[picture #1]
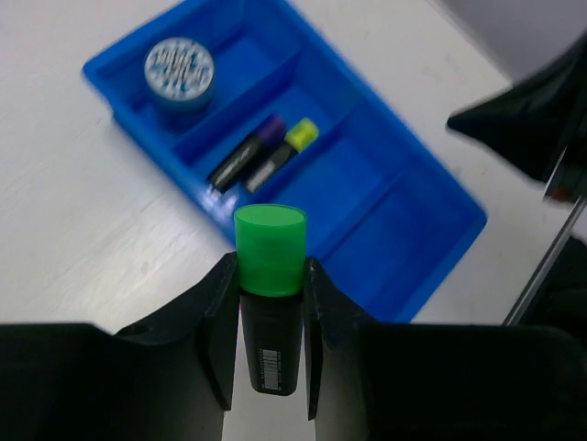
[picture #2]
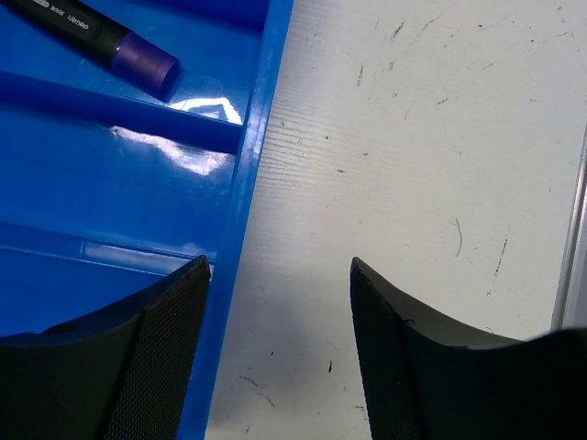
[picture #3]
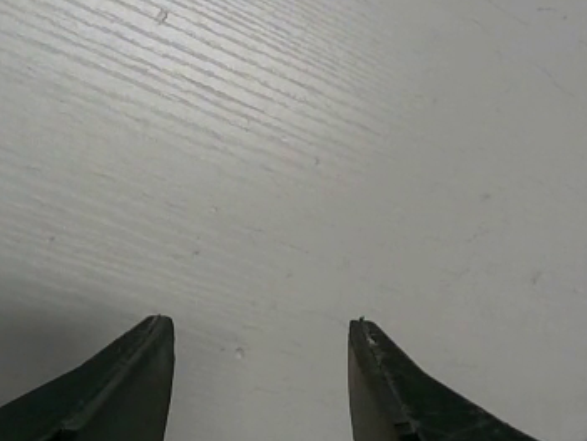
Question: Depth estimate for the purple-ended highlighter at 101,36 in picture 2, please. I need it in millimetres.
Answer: 208

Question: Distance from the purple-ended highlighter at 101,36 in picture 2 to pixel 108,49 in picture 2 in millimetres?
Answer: 8

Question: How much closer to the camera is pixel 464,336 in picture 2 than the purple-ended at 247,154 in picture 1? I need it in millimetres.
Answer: 303

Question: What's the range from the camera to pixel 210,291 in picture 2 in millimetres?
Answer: 162

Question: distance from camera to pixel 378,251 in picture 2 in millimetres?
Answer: 259

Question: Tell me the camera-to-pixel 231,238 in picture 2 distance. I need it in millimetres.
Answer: 162

